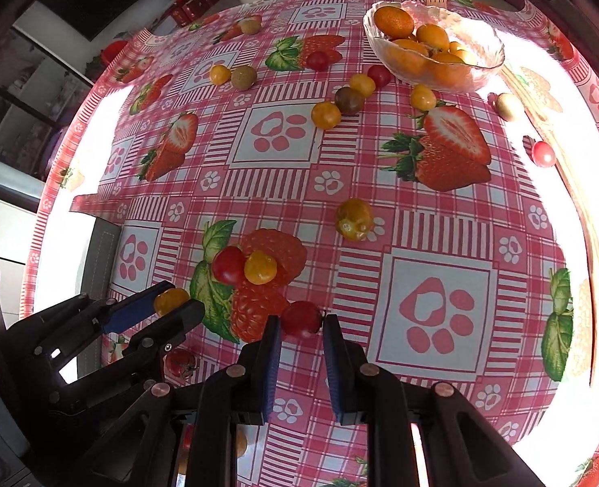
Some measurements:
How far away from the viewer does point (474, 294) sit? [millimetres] Approximately 117 mm
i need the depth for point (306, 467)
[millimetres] Approximately 114 mm
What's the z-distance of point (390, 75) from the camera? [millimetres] Approximately 158 mm
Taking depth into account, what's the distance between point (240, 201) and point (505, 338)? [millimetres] Approximately 201 mm
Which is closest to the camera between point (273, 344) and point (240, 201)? Point (273, 344)
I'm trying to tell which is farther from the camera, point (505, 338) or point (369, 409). Point (505, 338)
